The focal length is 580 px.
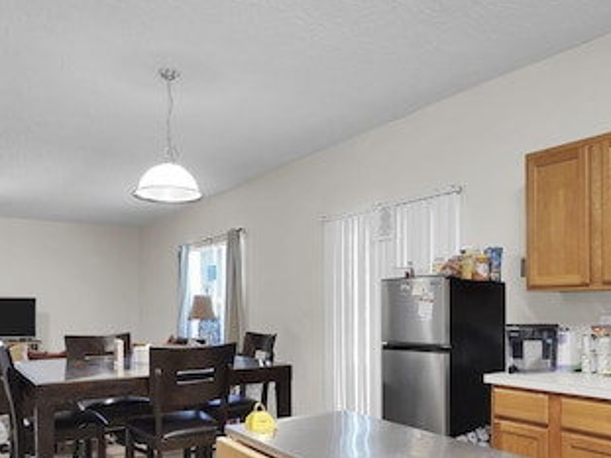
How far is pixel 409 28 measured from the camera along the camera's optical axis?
3.14m

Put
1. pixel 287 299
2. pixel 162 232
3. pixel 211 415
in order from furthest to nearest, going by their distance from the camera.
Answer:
1. pixel 162 232
2. pixel 287 299
3. pixel 211 415

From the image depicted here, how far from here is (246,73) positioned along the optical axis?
3753mm

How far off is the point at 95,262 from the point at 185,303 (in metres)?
2.62

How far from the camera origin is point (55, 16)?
10.1 ft

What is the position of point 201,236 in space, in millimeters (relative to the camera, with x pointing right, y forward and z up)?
(-1340, 7792, -140)

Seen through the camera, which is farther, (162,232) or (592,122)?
(162,232)

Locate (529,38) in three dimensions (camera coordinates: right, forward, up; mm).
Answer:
(1209, 3212, 1004)

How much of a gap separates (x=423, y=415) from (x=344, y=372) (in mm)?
1742

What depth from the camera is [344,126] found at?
15.6 feet

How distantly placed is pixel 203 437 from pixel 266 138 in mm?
2768

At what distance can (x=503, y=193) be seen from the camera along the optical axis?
356 cm

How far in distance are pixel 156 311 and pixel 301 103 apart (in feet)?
19.5

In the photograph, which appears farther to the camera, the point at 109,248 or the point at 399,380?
the point at 109,248

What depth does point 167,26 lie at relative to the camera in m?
3.16

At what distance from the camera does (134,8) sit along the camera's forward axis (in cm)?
300

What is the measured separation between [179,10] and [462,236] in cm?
212

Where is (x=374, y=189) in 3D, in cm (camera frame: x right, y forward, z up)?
(56, 472, 29)

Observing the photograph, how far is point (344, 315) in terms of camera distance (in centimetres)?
489

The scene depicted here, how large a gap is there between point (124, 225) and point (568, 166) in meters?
8.35

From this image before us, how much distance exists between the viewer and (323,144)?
525 cm

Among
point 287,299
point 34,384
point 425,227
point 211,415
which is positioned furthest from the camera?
point 287,299

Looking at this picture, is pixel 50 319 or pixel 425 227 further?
pixel 50 319
